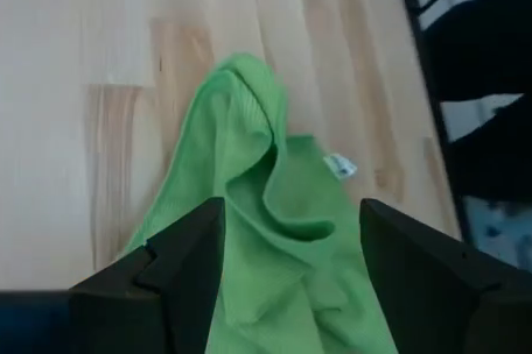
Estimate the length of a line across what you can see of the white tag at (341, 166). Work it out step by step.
Physical size ≈ 2.2 cm
Edges: (329, 155), (350, 175)
Size in the image = √((350 − 329)² + (175 − 155)²) = 29 px
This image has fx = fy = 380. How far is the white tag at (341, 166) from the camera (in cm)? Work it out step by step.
Depth = focal length × physical size ÷ size in the image = 380 × 2.2 ÷ 29 = 28.8 cm
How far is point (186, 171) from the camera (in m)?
0.22
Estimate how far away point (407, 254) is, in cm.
7.8
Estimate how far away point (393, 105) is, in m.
0.35
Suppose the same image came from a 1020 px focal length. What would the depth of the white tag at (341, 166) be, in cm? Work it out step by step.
Depth = focal length × physical size ÷ size in the image = 1020 × 2.2 ÷ 29 = 77.4 cm
